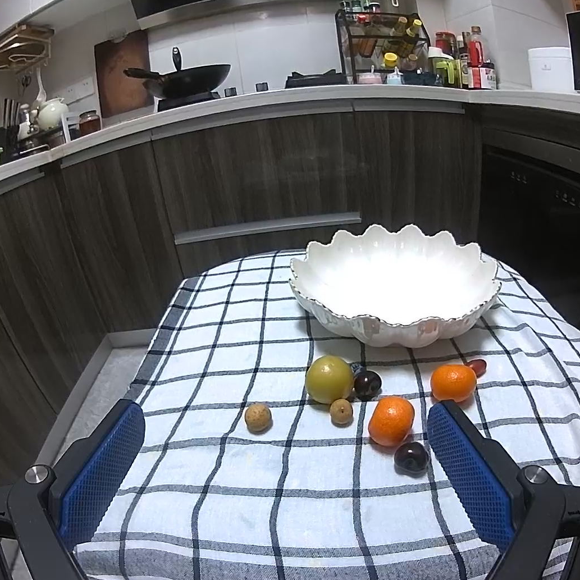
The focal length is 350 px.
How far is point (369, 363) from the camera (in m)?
0.376
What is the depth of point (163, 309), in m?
1.165
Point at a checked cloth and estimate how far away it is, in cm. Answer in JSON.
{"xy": [291, 536], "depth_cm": 21.3}
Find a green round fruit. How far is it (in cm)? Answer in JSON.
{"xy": [328, 377], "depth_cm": 31.2}
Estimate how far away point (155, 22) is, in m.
1.025
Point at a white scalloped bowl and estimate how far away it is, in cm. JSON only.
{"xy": [381, 288], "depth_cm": 50.0}
